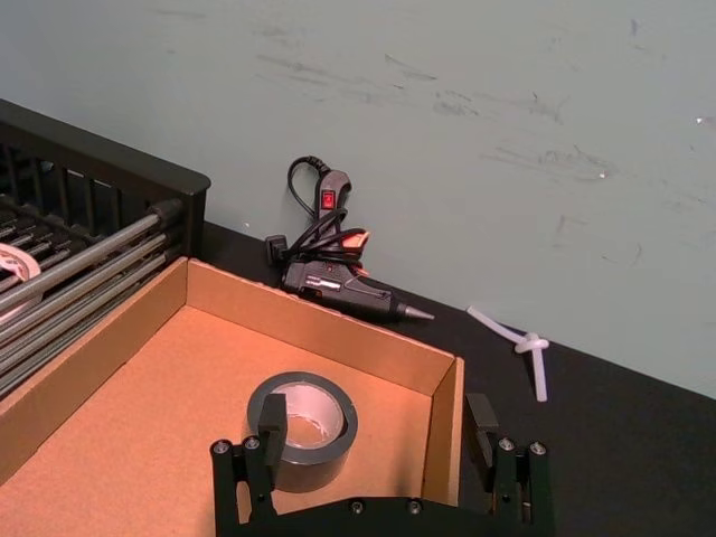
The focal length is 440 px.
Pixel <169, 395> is 0.000 m above the table.
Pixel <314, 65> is 0.163 m above the table.
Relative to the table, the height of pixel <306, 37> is 0.179 m.
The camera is 0.225 m above the table.
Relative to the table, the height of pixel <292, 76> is 0.150 m.
